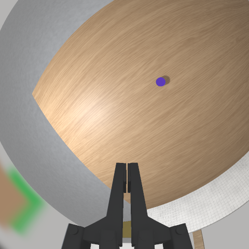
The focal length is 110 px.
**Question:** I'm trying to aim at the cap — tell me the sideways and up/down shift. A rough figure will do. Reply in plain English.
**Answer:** Centering the claw on the cap means moving it 0.10 m to the right and 0.07 m up.

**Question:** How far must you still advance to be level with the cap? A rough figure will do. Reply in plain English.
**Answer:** Only counting the approach direction, the cap is forward of the fingertip plane by 0.26 m.

